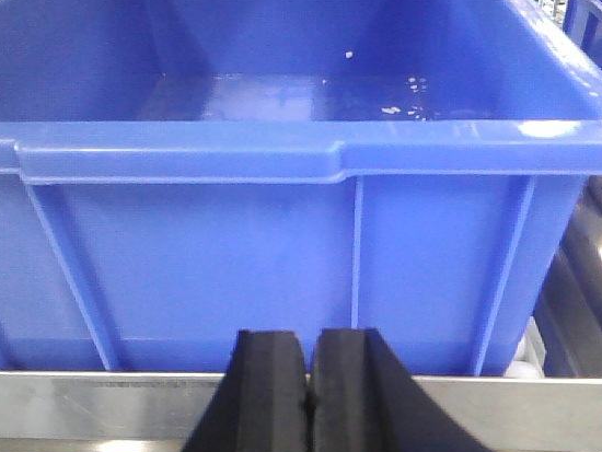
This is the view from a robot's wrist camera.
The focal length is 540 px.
From the lens, the spot at (336, 48) is about 63.2 cm away.
From the lens, the spot at (223, 60) is about 64.7 cm away.
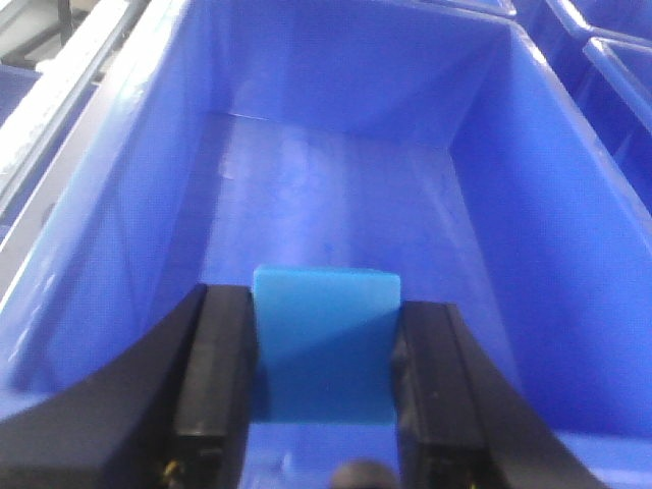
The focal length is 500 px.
From the lens, the spot at (161, 99) is about 36.1 cm away.
From the lens, the spot at (73, 323) is about 23.6 cm away.
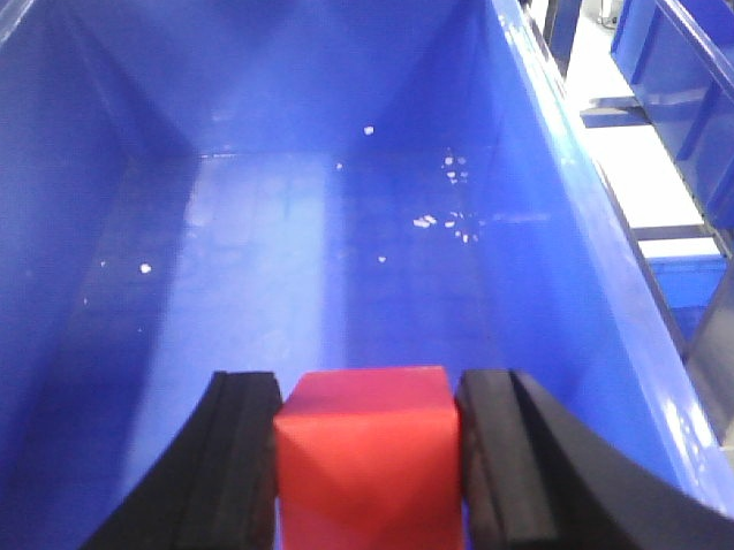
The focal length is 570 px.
From the lens, the spot at (332, 116) is about 50.9 cm away.
From the lens, the spot at (712, 299) is about 32.3 cm away.
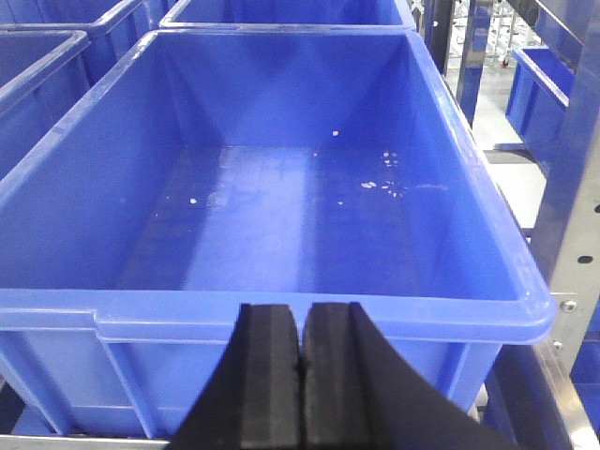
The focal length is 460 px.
From the lens, the spot at (547, 402) is about 35.9 cm away.
From the lens, the spot at (140, 416) is about 31.3 cm away.
